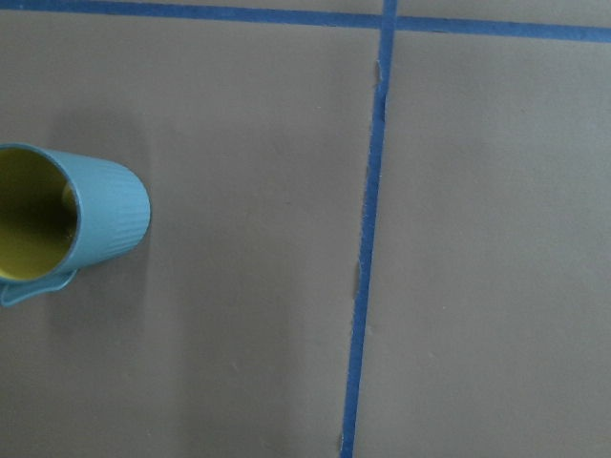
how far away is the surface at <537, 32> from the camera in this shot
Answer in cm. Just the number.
31.4
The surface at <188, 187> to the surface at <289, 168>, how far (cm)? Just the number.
8.0
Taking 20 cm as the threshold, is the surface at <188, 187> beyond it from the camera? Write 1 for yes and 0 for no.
1
